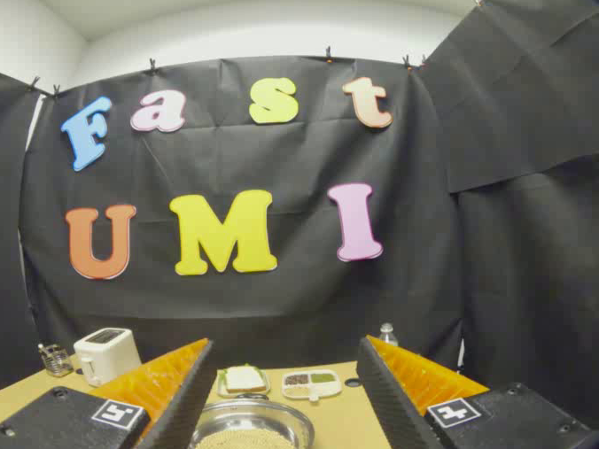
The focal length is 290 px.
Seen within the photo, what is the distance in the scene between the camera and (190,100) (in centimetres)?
103.6

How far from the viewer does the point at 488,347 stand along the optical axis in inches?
29.67

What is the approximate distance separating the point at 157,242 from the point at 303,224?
524 millimetres

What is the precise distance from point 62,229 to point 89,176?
26.6cm

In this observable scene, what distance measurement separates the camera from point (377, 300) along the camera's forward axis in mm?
985

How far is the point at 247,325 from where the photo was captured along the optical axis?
0.93m

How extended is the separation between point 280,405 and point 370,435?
22.2 cm

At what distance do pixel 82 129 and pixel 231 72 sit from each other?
28.34 inches

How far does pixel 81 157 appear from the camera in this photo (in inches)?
35.25

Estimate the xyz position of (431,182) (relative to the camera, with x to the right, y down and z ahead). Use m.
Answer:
(0.519, -0.186, 1.029)

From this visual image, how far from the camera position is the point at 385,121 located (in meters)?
1.06

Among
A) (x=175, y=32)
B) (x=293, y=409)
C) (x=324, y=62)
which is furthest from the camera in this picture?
(x=175, y=32)

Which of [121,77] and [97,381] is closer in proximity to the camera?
[97,381]

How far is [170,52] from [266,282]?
1867 mm

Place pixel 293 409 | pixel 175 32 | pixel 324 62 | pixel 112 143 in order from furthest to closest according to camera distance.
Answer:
1. pixel 175 32
2. pixel 324 62
3. pixel 112 143
4. pixel 293 409

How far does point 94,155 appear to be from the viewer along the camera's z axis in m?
0.91

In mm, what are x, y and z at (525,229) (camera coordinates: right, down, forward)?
(672, 11, 651)

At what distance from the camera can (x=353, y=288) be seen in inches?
38.70

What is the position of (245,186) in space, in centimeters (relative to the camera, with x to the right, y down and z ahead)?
(-18.9, -15.5, 100.2)

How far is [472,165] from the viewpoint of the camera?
87.2 centimetres

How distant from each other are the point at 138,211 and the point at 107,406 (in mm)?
1016

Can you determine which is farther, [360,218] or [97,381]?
[360,218]

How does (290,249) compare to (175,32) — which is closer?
(290,249)
